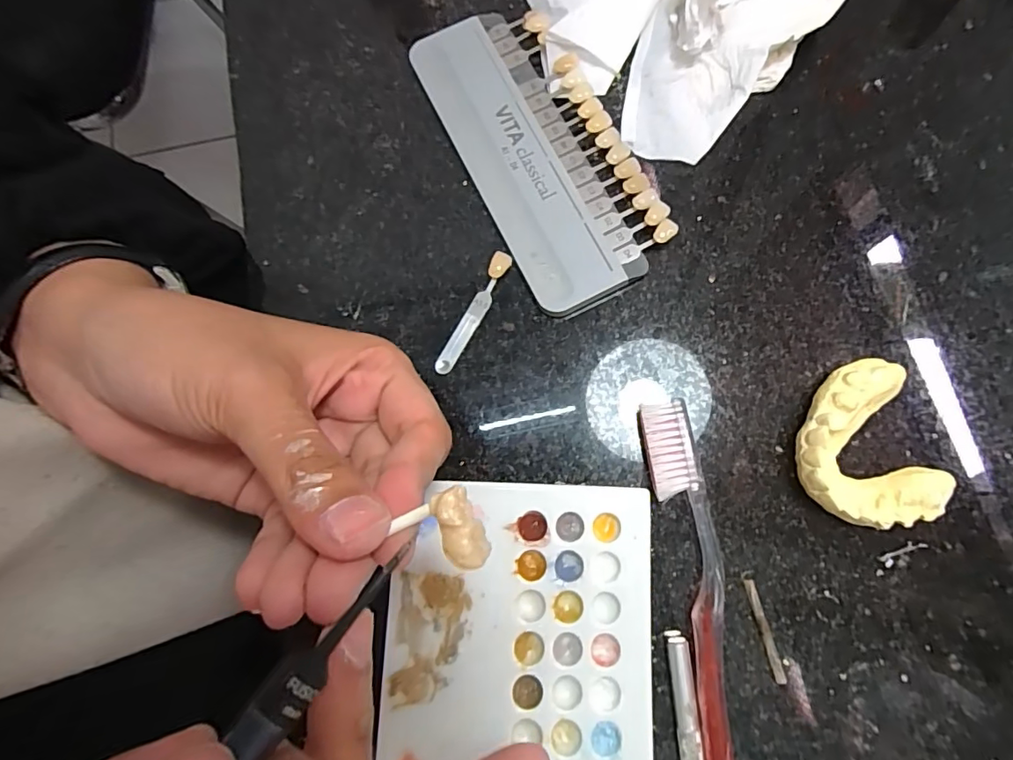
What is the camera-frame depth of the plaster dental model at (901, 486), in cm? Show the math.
Opposite edges: (877, 358), (877, 530)
Physical span across the view: about 6.5 cm
Span in the image = 530 - 358 = 172 px
Focal length: about 520 px
Distance from the camera = focal length * physical span / span in the image = 520 * 6.5 / 172 = 19.7 cm
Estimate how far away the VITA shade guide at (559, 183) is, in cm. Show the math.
Opposite edges: (471, 16), (624, 289)
Physical span across the view: about 14.0 cm
Span in the image = sqrt((624 - 471)^2 + (289 - 16)^2) = 313 px
Distance from the camera = focal length * physical span / span in the image = 520 * 14.0 / 313 = 23.3 cm
